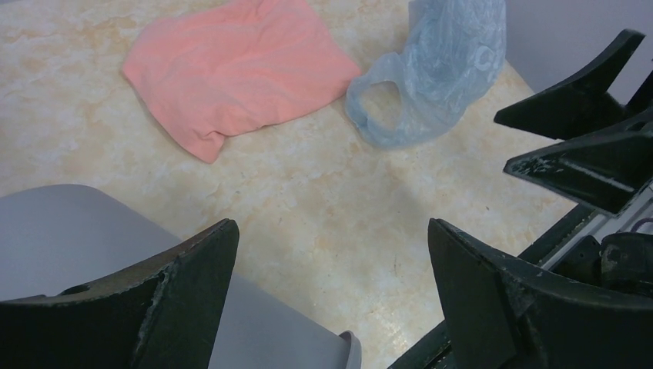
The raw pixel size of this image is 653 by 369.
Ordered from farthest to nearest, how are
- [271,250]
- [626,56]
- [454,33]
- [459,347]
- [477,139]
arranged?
1. [477,139]
2. [454,33]
3. [271,250]
4. [626,56]
5. [459,347]

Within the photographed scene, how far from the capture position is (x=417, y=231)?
1.619 feet

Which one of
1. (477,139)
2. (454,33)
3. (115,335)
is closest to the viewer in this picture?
(115,335)

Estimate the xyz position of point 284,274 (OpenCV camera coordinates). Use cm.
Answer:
(-6.1, 11.4, 42.6)

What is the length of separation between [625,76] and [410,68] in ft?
1.446

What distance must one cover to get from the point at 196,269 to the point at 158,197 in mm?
365

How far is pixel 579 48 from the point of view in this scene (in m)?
0.637

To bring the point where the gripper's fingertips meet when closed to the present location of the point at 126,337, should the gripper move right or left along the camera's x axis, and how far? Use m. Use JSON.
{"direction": "left", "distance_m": 0.044}

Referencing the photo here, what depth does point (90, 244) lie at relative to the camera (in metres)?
0.226

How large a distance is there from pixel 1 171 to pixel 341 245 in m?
0.423

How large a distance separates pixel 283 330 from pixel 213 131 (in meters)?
0.294

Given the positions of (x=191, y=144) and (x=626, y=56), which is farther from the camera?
(x=191, y=144)

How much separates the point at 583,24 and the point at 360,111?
47.5 cm

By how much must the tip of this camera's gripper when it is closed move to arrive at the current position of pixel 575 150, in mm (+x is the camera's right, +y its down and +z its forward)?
(168, -43, 77)

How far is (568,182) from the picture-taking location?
241 millimetres

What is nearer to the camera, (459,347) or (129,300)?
(129,300)

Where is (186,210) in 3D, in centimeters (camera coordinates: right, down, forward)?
(-18.6, 3.3, 42.6)

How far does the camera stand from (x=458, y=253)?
0.113 meters

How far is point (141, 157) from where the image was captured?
0.437 m

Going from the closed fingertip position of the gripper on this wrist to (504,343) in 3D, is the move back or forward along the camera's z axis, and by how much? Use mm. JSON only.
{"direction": "back", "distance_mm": 67}

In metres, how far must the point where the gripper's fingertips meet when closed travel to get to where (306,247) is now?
0.305

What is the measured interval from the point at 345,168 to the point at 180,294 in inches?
16.48

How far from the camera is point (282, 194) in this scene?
0.465 metres

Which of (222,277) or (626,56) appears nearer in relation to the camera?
(222,277)

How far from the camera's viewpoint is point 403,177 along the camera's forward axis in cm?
52.3

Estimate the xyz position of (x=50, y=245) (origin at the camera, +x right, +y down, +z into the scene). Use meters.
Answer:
(-0.182, 0.039, 0.212)

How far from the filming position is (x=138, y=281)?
0.262ft
